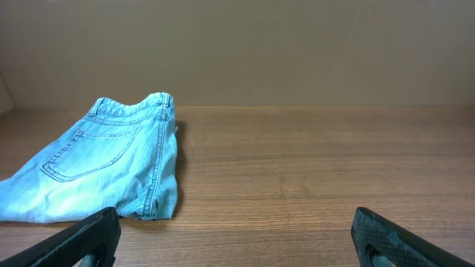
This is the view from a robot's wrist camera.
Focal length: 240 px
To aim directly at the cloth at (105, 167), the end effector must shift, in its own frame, down.
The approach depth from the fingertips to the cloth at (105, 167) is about 21.5 cm.
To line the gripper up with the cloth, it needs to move 19.0 cm to the left.
